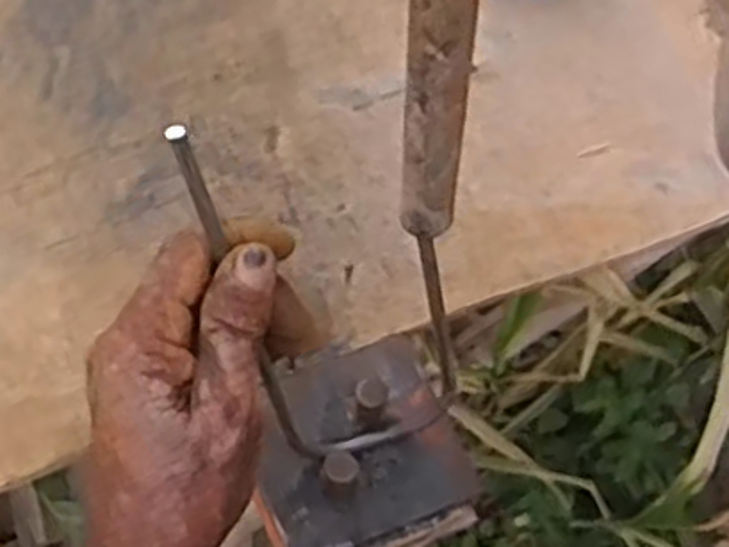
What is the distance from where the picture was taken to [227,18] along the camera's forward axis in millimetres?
610

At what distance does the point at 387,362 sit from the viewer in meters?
0.53

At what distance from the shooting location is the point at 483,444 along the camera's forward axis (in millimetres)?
1368

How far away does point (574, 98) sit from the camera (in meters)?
0.61

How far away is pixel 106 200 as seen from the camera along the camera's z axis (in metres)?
0.56

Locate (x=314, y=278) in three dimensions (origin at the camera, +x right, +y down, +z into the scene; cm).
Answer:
(-2.7, 0.4, 55.2)

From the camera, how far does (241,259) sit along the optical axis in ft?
1.28

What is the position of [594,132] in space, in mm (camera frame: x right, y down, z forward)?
(121, -73, 596)

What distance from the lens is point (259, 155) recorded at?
22.91 inches

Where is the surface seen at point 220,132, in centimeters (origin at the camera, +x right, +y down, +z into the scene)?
(-8.3, -7.7, 60.6)

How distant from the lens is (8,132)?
56.7 centimetres

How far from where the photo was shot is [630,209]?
574mm

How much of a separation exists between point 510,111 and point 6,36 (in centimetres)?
28.1
